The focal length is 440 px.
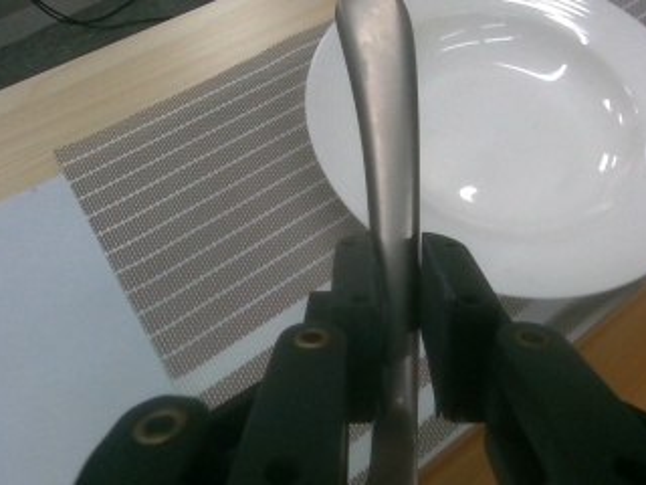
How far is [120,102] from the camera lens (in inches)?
11.54

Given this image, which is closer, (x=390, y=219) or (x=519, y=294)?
(x=390, y=219)

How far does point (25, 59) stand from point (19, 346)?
49.36 inches

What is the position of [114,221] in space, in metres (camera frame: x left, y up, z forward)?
(0.109, 0.011, 0.237)

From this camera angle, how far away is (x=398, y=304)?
0.094 m

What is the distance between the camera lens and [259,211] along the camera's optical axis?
0.238 metres

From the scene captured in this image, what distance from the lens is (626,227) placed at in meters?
0.200

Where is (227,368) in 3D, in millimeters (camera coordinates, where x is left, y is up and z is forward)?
(44, -58, 206)

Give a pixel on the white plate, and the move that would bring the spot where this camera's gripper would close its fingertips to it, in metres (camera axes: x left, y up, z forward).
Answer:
(533, 130), offset (-0.105, 0.073, 0.135)

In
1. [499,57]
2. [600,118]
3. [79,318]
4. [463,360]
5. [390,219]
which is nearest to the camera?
[463,360]

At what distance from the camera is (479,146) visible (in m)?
0.244

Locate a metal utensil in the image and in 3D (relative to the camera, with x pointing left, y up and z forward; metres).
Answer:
[384, 130], at (-0.014, 0.025, 0.097)

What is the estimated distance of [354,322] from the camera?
0.246 ft

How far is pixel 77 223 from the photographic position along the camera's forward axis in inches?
9.30

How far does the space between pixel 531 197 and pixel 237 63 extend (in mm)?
210

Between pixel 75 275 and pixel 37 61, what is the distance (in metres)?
1.221

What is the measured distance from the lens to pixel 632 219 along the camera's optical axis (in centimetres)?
20.2

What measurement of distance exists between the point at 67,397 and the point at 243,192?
12.5 centimetres

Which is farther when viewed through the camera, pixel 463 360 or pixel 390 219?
pixel 390 219
